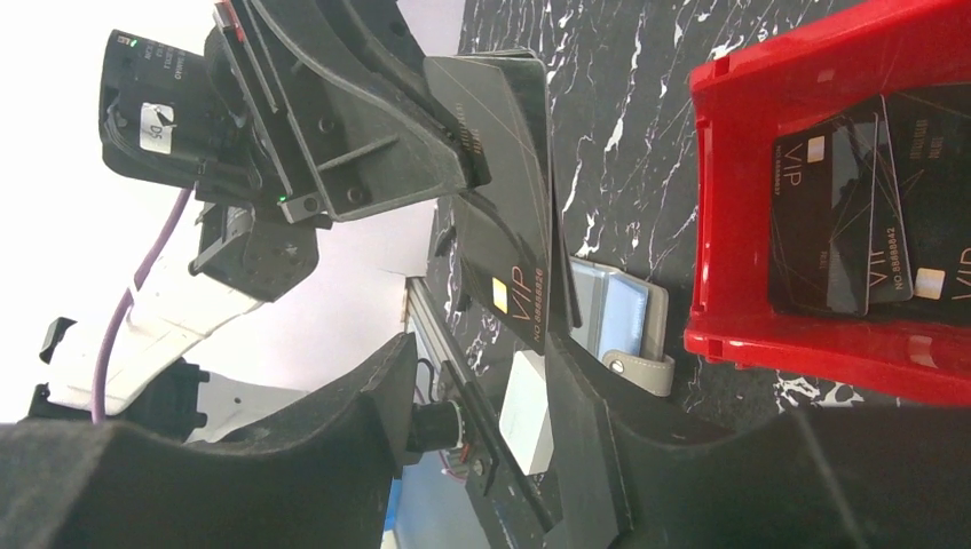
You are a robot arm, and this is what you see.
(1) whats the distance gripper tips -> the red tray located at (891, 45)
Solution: 0.161 m
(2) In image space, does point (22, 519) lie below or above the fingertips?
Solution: below
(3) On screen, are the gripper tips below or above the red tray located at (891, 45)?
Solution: below
